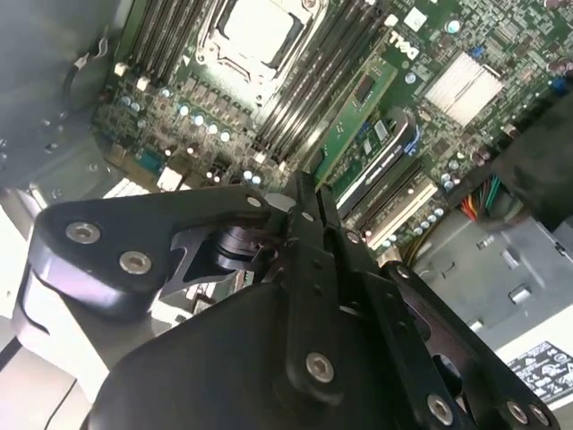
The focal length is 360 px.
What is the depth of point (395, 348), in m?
0.078
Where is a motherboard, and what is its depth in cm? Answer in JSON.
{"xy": [406, 60], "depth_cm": 27.5}
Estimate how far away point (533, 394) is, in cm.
9.1
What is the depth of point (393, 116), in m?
0.263
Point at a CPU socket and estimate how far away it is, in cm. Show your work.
Position in the image: (255, 38)
Opposite edges: (198, 43), (307, 43)
Span in pixels = 307 - 198 = 109 px
Real span ≈ 8.6 cm
Depth = focal length × real span / span in pixels = 360 × 8.6 / 109 = 28.4 cm
